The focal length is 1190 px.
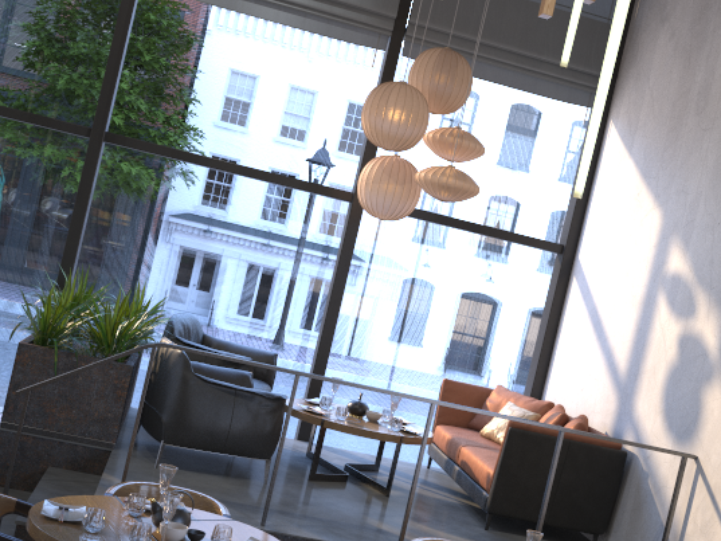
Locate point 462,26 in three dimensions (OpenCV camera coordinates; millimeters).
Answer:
(826, -1967, 9610)

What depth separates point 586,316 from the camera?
30.3 feet

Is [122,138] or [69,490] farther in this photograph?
[122,138]

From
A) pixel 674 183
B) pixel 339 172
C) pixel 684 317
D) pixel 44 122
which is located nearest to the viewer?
pixel 684 317

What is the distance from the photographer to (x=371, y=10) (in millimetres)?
9498

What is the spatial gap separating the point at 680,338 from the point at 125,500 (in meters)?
3.67

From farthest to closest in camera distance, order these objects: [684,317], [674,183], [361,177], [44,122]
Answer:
1. [44,122]
2. [361,177]
3. [674,183]
4. [684,317]

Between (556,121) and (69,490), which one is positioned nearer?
(69,490)

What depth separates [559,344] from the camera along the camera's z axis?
31.9ft

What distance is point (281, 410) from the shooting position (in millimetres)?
7531

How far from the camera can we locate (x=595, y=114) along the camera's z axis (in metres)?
4.84

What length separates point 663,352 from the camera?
298 inches

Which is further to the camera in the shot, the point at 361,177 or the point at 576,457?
the point at 361,177

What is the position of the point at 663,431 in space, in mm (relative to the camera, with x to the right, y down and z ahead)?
(1890, 1003, 7278)

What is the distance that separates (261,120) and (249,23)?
209 cm

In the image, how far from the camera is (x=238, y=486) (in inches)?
288

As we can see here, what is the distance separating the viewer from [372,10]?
9.50 meters

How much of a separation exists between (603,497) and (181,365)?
283 cm

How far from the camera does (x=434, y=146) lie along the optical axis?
8.67m

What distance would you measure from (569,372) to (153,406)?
3.44m

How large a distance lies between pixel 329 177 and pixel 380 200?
18.3 meters

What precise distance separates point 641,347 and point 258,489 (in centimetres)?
273

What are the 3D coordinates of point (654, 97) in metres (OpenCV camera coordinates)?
(2.21, -1.30, 8.84)
